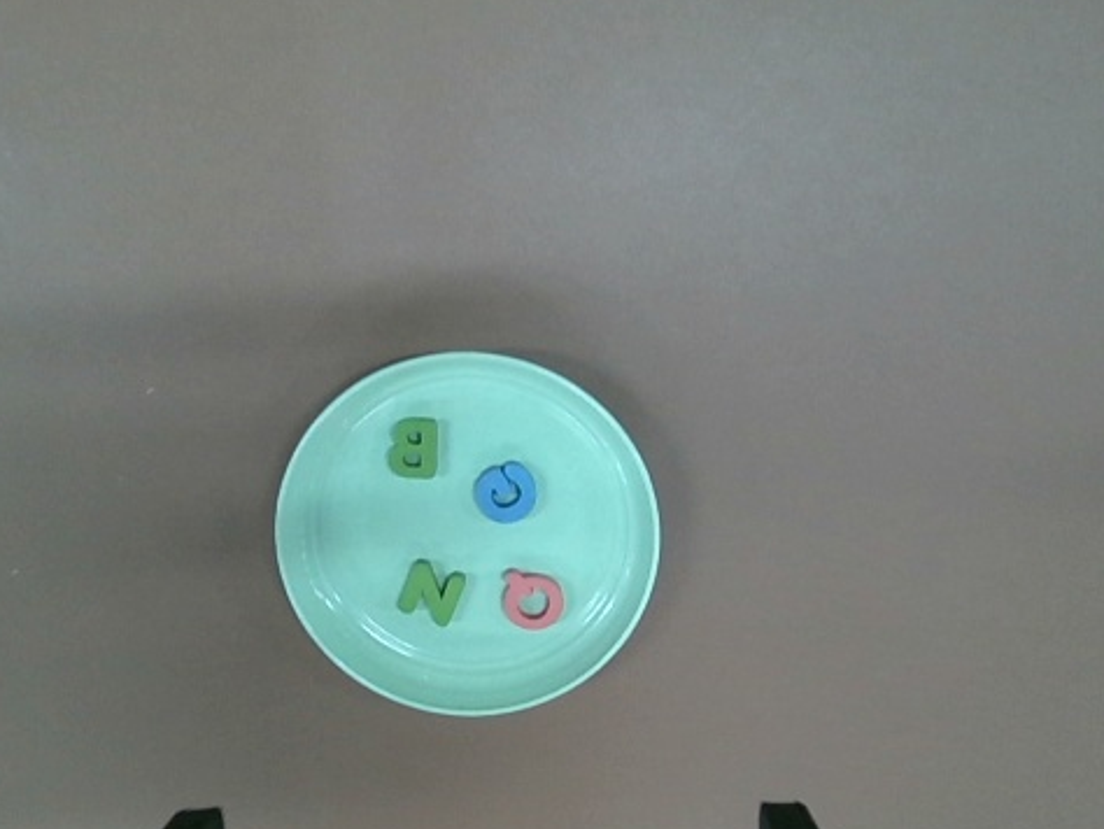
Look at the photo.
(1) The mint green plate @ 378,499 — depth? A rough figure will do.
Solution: 19 inches
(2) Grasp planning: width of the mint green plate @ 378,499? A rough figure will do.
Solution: 8 inches
